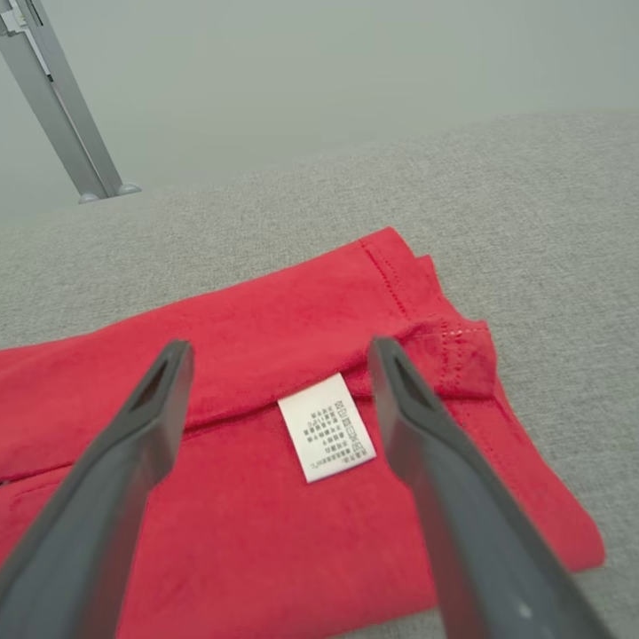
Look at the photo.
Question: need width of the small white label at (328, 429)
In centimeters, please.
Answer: 2.6 cm

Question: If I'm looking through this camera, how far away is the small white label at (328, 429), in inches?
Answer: 6.2 in

